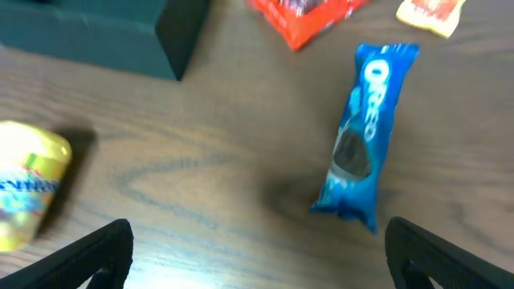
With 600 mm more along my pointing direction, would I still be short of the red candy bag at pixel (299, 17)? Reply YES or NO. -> NO.
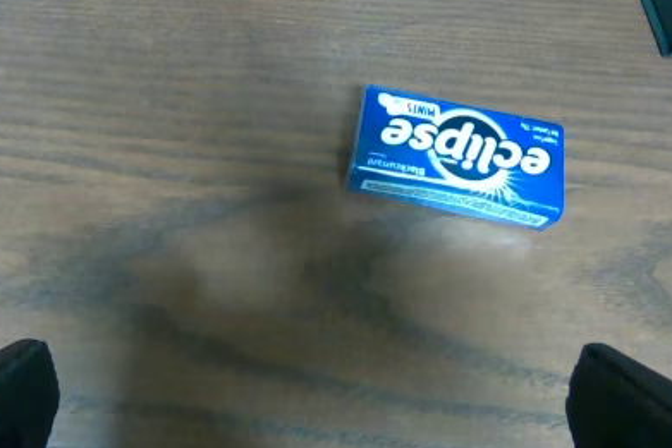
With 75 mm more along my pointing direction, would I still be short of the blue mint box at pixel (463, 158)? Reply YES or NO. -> YES.
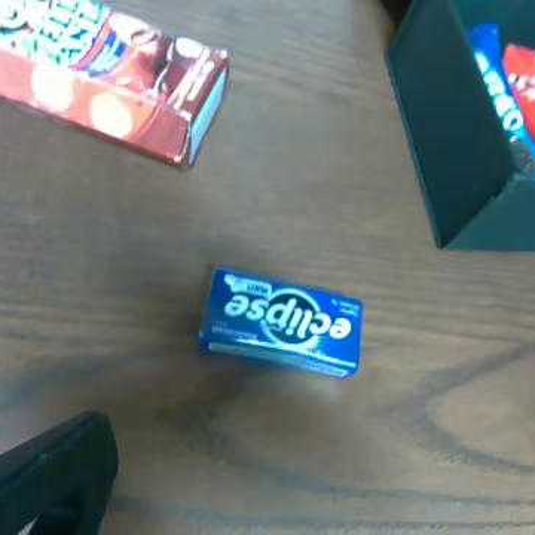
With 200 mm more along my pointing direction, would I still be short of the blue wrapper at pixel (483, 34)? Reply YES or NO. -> YES.
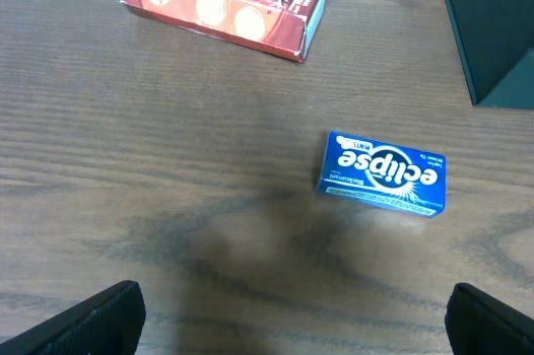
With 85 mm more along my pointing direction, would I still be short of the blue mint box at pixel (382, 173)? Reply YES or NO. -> YES.
